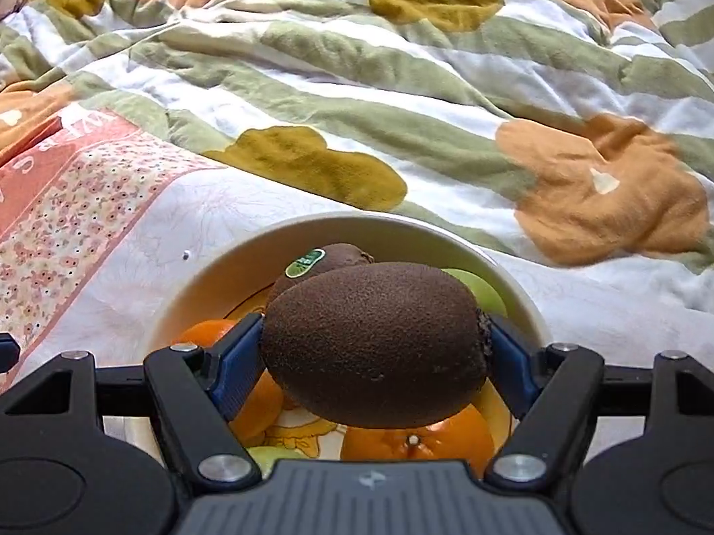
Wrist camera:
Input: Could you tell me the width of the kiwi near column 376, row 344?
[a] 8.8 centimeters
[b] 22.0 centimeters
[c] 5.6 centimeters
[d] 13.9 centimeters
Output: c
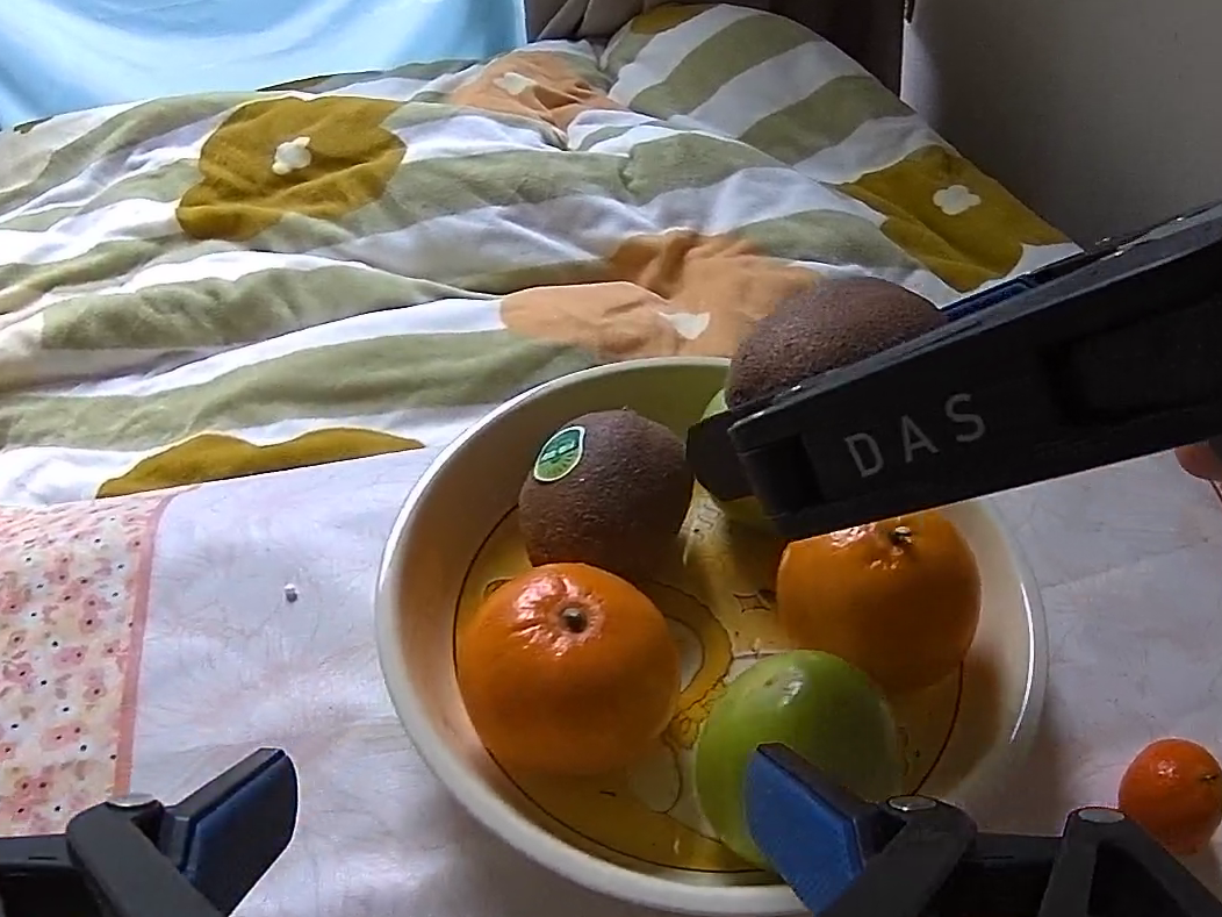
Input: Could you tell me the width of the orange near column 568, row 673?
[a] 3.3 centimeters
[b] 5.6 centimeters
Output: b
